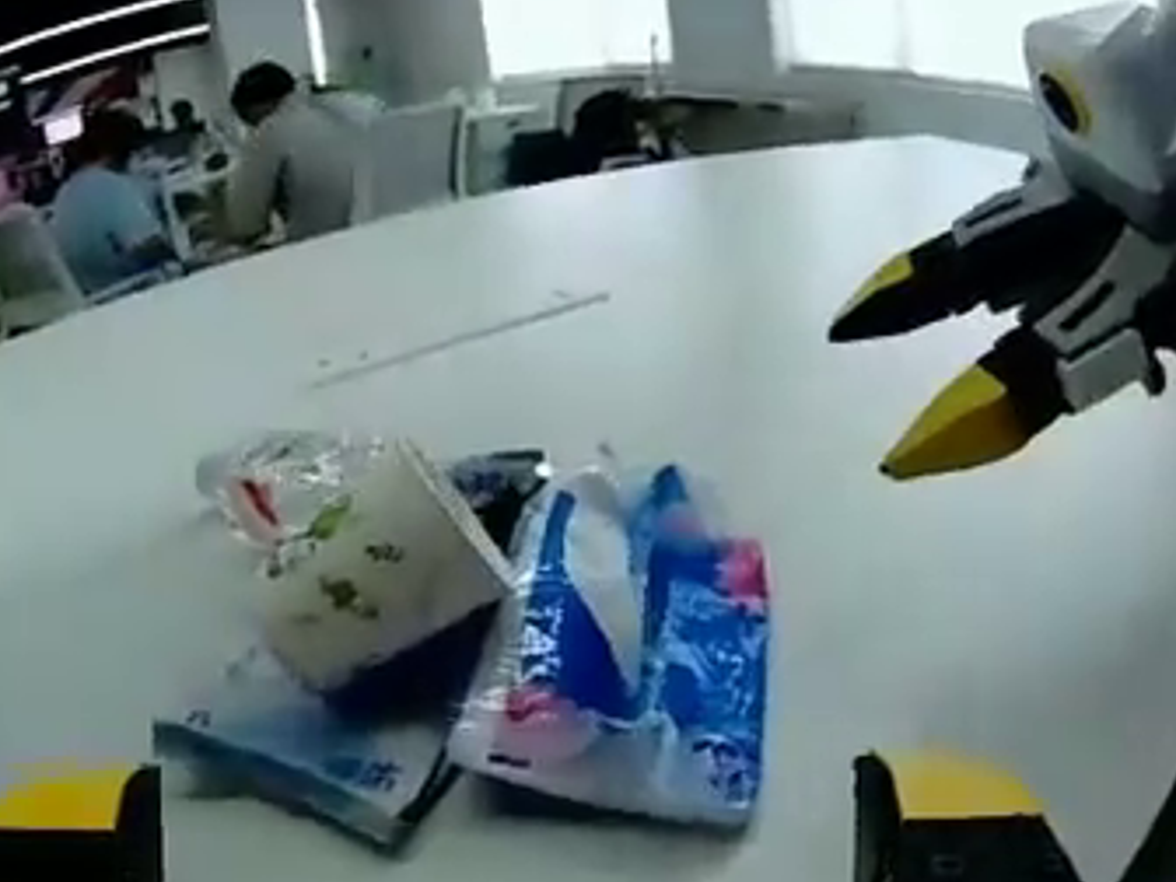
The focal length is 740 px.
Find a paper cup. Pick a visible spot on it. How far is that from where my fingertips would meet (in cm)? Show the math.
Where the fingertips would meet: pixel (472, 743), depth: about 12.4 cm
Paper cup: pixel (393, 565), depth: about 23.7 cm
Ahead = object depth - fingertip depth = 23.7 - 12.4 = 11.3 cm
Right of the fingertips: about -2.7 cm
Down from the fingertips: about -1.6 cm
Straight-line distance = sqrt(ahead^2 + right^2 + down^2) = sqrt(11.3^2 + (-2.7)^2 + (-1.6)^2) = 11.7 cm
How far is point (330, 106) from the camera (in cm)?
190.3
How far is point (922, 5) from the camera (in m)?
1.896
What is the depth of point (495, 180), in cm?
301.6
